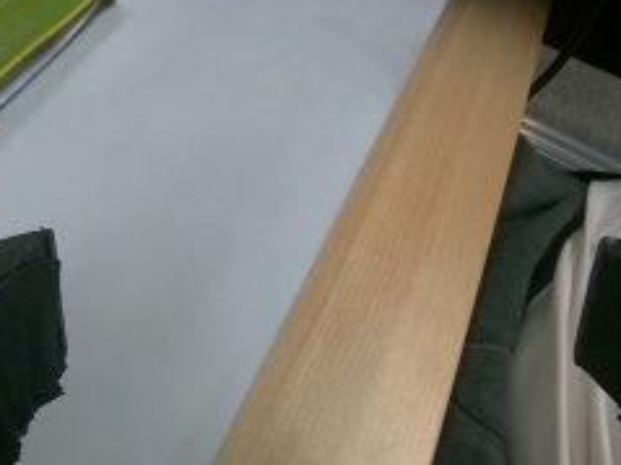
the light wooden strip near (393, 250) or the point at (146, 367) nearer to camera -> point at (146, 367)
How far is the point at (315, 377) from where the picture was taken? Use centimeters. Digits only. -> 17.5
Give me the depth of the point at (427, 450). Use centimeters. Digits only. -> 17.2
Checking: how far is the light wooden strip near (393, 250) from the point at (27, 310)? Use centimeters. Digits only. -> 15.5
